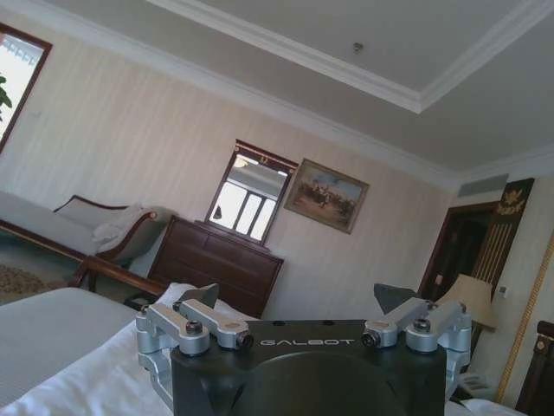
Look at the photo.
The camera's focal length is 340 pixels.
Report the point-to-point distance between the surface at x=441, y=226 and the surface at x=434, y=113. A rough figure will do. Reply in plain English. Around 1.5 meters, point to point.
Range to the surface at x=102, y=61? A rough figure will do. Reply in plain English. About 3.8 meters from the camera.
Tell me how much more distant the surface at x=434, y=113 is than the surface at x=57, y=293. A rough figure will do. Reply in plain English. It's 1.3 meters deeper.
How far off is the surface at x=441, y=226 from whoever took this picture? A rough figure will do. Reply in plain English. The surface at x=441, y=226 sits about 3.8 meters away.
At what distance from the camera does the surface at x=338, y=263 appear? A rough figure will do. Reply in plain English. Depth: 3.8 meters.
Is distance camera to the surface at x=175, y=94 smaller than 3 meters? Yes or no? no
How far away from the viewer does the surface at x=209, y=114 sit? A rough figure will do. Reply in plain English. The camera is 3.8 meters from the surface at x=209, y=114.
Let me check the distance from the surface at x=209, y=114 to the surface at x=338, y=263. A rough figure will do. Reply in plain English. About 2.2 meters apart.
